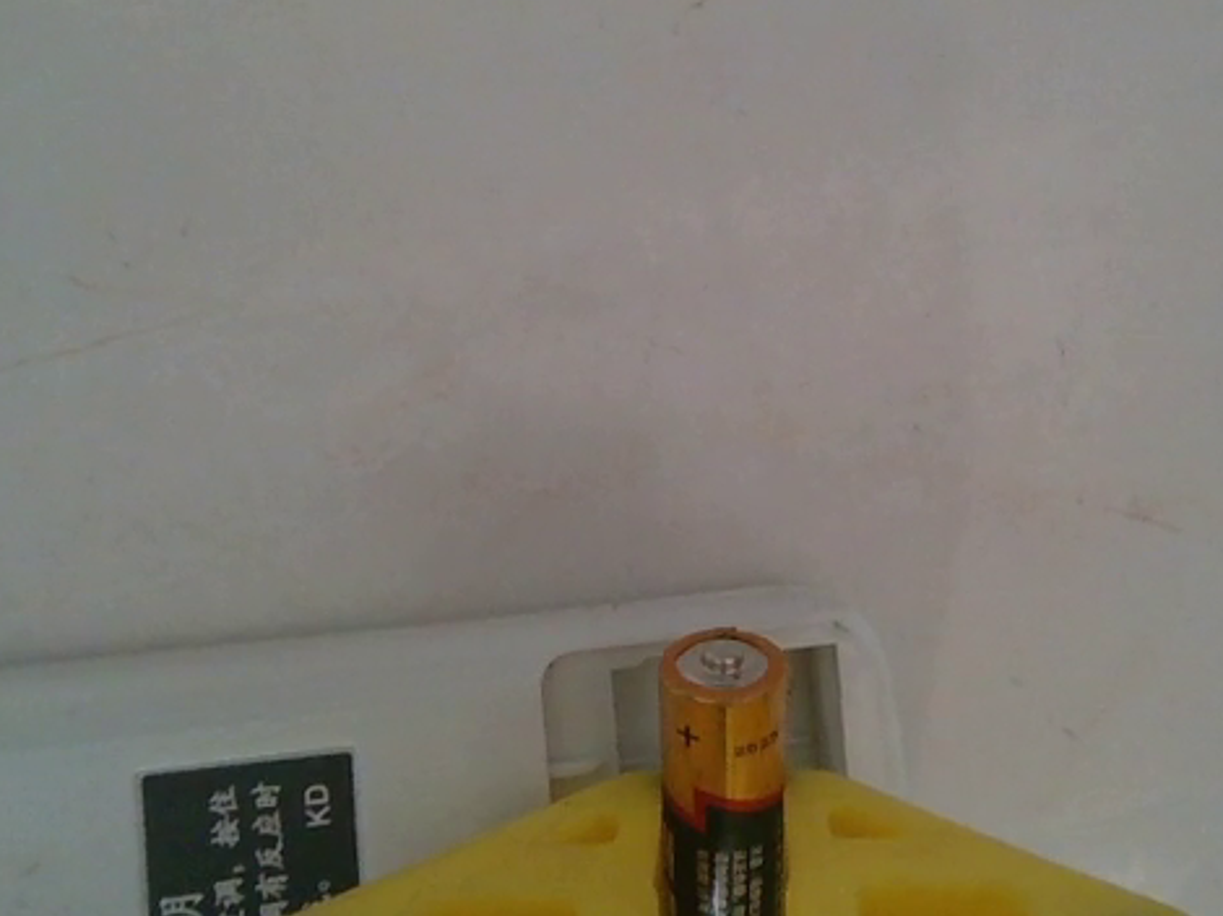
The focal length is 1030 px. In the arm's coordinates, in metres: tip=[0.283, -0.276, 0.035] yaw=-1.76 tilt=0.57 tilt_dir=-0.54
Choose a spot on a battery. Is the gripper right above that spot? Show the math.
Battery: pixel (724, 680)
Going straight down, the gripper lands at: (723, 827)
Gap right in the image ≈ -0.002 m
Gap up in the image ≈ 0.014 m
Image right, in the arm's axes = (cos(yaw), sin(yaw)) = (cos(-1.76), sin(-1.76)) = (-0.188, -0.982)
Image up, in the arm's axes = (-sin(yaw), cos(yaw)) = (0.982, -0.188)
Move = gap right × image right + gap up × image up = -0.002 × (-0.188, -0.982) + 0.014 × (0.982, -0.188) = (0.014, -0.001) m
Target = tip + move = (0.283, -0.276) + (0.014, -0.001) = (0.297, -0.277) m
Length of the move = √(0.014² + (-0.001)²) = 0.014 m
Lined up (within 0.02 m)? 0.014 < 0.02, so yes
